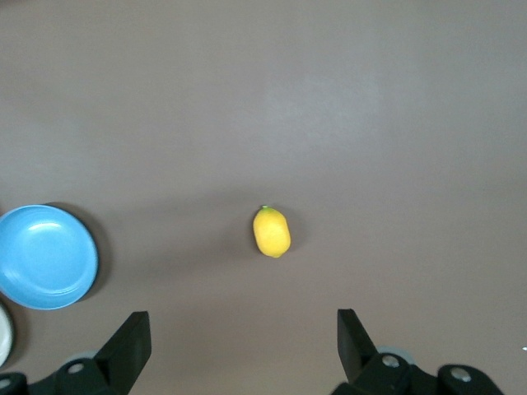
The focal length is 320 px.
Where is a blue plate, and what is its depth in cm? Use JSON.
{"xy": [48, 250], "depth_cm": 58.7}
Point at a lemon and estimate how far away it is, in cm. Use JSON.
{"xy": [269, 224], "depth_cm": 53.4}
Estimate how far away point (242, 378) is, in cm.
63.1
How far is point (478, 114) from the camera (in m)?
0.55
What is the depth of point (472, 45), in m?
0.54
